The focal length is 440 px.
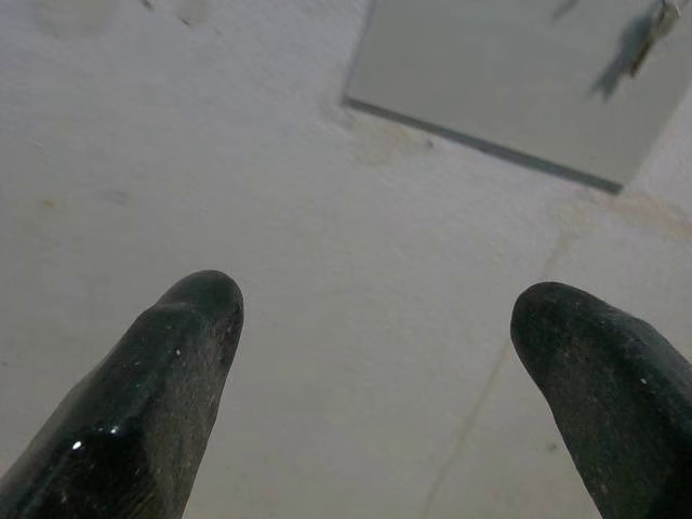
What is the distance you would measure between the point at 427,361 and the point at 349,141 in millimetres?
276

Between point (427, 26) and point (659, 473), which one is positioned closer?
point (659, 473)

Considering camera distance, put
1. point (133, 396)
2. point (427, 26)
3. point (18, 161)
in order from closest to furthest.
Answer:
1. point (133, 396)
2. point (427, 26)
3. point (18, 161)

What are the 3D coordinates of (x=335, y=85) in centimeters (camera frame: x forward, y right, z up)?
(39.4, -1.5, 15.7)

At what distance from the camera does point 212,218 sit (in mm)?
447

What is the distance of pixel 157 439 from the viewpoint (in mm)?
61

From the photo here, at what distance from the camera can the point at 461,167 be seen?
427 mm

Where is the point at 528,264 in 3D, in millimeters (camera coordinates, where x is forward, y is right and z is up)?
(474, 191, -6)

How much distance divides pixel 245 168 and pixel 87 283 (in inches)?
8.93

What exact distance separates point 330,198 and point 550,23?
0.247 m

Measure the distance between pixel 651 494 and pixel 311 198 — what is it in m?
0.398

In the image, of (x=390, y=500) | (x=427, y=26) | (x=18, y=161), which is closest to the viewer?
(x=427, y=26)

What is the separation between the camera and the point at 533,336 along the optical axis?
0.094m

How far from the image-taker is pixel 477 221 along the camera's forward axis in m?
0.452

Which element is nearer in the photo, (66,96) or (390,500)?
(66,96)

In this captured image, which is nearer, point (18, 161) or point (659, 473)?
point (659, 473)

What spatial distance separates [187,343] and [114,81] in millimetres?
412

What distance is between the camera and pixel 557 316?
0.087m

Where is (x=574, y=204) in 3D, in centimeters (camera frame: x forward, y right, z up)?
(44.6, 22.8, 5.6)

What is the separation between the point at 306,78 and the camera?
0.392 meters

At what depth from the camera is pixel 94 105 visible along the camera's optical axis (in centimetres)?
40.0

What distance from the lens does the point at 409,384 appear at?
1.769 ft

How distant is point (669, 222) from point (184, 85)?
0.505 metres
